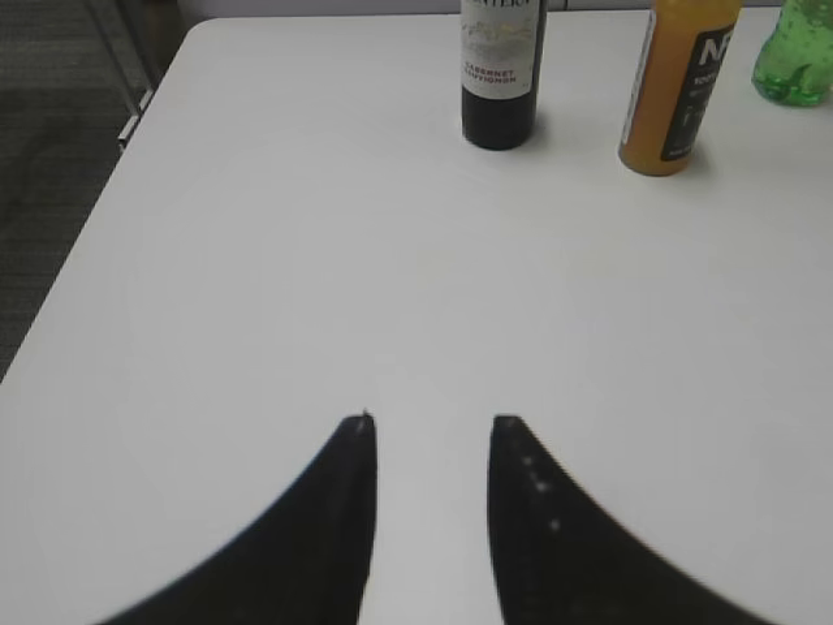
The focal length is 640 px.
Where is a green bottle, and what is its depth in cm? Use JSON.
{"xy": [794, 51], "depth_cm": 51.5}
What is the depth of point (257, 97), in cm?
61.8
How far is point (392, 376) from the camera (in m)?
0.40
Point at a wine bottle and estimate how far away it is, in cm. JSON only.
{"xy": [501, 72], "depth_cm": 48.3}
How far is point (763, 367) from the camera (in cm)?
38.4
